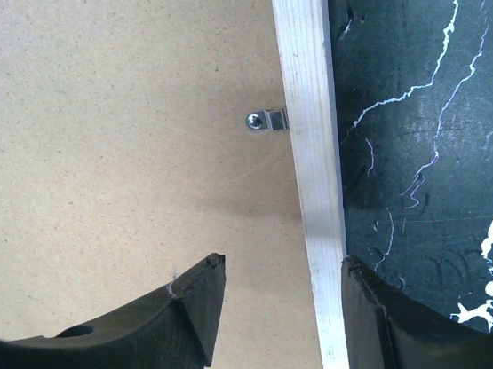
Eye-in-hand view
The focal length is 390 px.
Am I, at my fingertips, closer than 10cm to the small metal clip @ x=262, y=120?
yes
